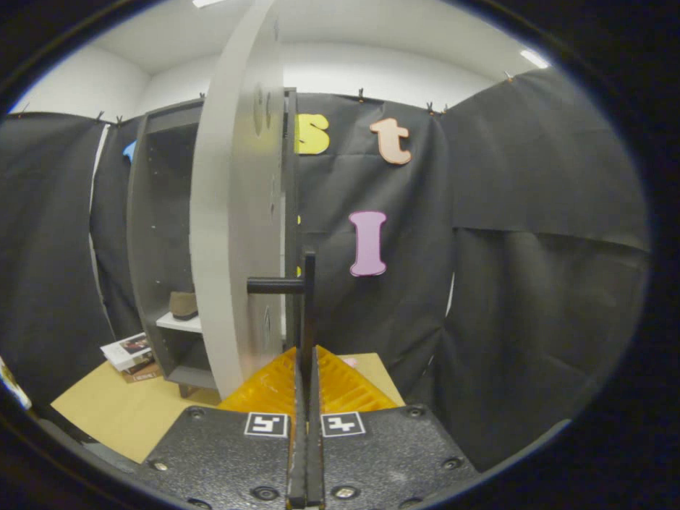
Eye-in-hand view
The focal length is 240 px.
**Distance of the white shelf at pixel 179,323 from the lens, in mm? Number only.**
459

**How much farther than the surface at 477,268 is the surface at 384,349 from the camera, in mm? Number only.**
246

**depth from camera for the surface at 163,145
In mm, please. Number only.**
463

